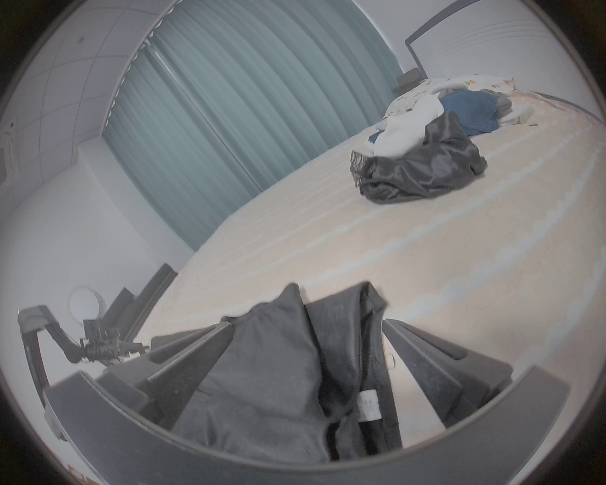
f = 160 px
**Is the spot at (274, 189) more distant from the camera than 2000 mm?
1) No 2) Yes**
1

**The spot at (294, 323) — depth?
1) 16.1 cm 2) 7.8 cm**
1

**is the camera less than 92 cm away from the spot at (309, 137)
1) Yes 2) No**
2

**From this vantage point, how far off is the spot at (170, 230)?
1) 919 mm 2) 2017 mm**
2

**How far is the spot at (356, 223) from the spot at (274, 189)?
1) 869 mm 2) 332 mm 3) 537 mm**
1

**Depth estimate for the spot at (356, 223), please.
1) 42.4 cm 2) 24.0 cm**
2

